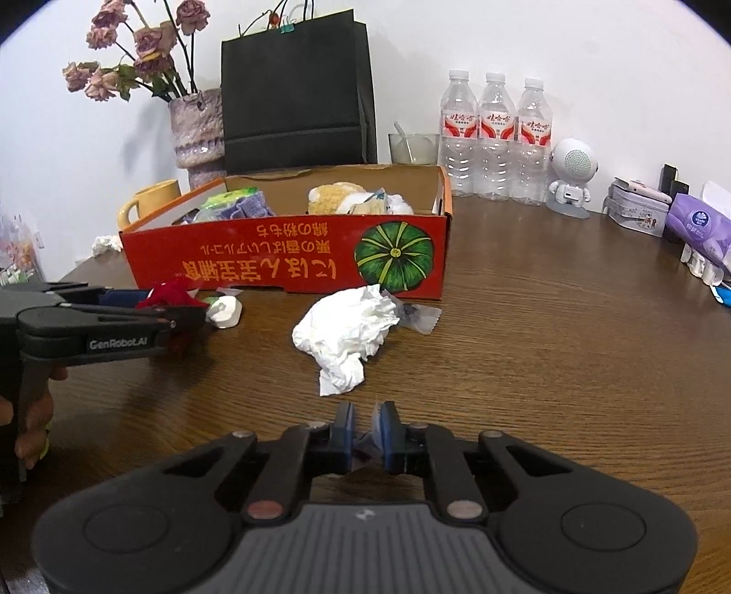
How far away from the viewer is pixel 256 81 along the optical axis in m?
0.44

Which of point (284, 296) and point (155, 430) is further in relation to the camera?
point (284, 296)

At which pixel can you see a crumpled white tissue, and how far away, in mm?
(347,331), 192 mm

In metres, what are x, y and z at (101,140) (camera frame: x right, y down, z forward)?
(-0.792, -0.565, 0.664)

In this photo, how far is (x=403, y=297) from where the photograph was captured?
27.2 cm

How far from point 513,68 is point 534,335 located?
1.668ft

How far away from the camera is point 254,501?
0.06 m

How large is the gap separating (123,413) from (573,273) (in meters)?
0.42

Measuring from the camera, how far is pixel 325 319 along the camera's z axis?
20.8cm

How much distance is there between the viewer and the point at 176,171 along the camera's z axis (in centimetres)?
68.8

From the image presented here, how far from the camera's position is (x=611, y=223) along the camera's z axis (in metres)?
0.47

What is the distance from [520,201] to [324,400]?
521mm

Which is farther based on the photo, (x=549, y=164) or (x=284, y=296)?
(x=549, y=164)

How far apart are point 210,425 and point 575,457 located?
8.04 inches

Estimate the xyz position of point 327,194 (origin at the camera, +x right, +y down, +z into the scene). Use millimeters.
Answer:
(-42, -149, 354)

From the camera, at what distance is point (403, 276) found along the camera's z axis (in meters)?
0.26

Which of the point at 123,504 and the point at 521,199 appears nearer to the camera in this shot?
the point at 123,504

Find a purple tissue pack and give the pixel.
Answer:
[699,229]

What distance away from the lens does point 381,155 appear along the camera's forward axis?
1.893 ft
